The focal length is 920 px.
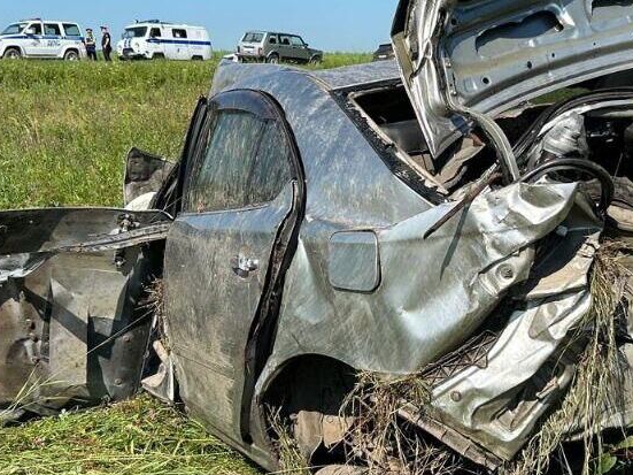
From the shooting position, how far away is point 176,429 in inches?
164

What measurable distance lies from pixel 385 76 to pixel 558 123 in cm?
104

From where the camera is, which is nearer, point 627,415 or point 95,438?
point 627,415

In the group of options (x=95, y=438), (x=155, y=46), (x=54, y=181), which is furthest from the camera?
(x=155, y=46)

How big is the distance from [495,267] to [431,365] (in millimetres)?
356

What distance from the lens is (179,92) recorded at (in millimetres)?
17972

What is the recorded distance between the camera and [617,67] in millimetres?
3349

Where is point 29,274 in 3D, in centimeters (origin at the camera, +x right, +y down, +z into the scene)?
(-131, 17, 414)

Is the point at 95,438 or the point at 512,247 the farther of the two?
the point at 95,438

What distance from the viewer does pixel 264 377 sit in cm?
322

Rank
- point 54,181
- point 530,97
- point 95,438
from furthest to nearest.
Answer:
1. point 54,181
2. point 95,438
3. point 530,97

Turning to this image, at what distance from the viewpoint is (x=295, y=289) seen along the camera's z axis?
10.1ft

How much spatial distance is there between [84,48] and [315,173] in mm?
35358

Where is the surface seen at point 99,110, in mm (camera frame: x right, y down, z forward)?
(-2926, -1702, 12253)

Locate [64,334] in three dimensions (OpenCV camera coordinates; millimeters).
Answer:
(-1170, 449, 4252)

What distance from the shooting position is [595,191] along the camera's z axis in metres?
2.75

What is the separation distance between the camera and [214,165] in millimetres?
3980

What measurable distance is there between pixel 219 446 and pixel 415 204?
1672 mm

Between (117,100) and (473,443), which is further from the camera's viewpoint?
(117,100)

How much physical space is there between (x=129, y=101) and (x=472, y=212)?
43.1ft

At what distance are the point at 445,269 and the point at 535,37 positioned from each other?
117 centimetres

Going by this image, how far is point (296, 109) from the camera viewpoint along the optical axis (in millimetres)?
3523

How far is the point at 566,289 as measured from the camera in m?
2.57
